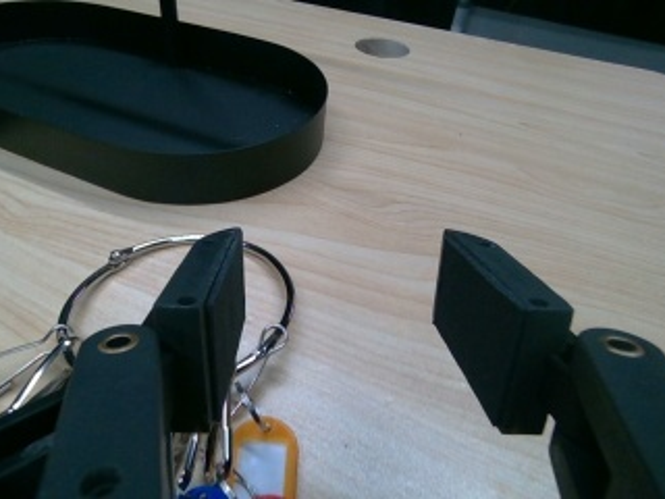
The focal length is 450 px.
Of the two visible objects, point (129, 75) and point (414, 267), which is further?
point (129, 75)

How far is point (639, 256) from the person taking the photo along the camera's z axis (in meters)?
0.23

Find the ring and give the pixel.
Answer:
[158,246]

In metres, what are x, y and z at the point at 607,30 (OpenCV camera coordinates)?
(0.790, -0.632, 1.345)

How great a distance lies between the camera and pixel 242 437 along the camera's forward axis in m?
0.14

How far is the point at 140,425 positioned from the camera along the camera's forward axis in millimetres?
53

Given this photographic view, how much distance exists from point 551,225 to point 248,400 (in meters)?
0.18

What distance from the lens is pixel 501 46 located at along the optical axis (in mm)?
439

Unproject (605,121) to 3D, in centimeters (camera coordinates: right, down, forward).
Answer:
(19.9, -9.4, 34.2)

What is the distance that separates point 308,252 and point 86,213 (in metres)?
0.11

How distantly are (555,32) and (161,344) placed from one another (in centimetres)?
162.5

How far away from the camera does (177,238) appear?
0.20 metres

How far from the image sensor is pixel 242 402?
0.15 m

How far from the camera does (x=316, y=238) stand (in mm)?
216

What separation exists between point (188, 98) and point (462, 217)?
0.20 metres

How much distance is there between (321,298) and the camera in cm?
18.9

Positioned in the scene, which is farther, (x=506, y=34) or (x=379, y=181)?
(x=506, y=34)
